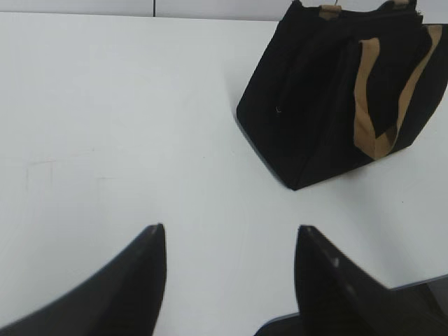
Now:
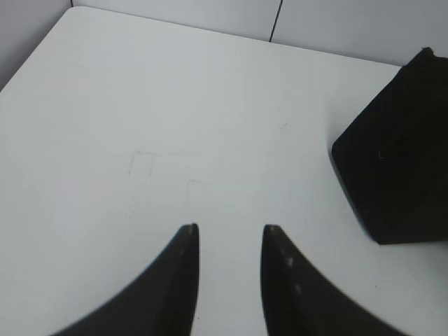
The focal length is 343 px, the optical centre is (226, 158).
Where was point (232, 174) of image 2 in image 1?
[143, 160]
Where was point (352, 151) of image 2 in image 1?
[253, 111]
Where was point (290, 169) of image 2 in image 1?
[201, 141]
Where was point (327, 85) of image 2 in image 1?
[219, 52]
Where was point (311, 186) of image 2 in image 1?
[223, 153]
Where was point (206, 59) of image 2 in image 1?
[88, 45]
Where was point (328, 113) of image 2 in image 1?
[225, 78]
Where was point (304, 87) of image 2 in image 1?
[198, 57]
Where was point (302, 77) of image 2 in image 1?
[193, 47]
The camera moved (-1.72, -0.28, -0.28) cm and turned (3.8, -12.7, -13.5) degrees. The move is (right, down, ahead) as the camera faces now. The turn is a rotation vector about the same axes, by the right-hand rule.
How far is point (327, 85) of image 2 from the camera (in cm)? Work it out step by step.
Same point in image 1: (219, 52)
Lens distortion: small
Without the rotation = (219, 52) rotated by (-3.8, 12.7, 13.5) degrees = (318, 84)
Parallax in x = 318 - 327 = -9 px, too small to triangulate
Depth by eye: about 65.2 cm
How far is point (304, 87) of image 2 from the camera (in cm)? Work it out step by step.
Same point in image 1: (198, 57)
Lens distortion: small
Without the rotation = (198, 57) rotated by (-3.8, 12.7, 13.5) degrees = (295, 85)
Parallax in x = 295 - 304 = -9 px, too small to triangulate
Depth by eye: about 63.9 cm
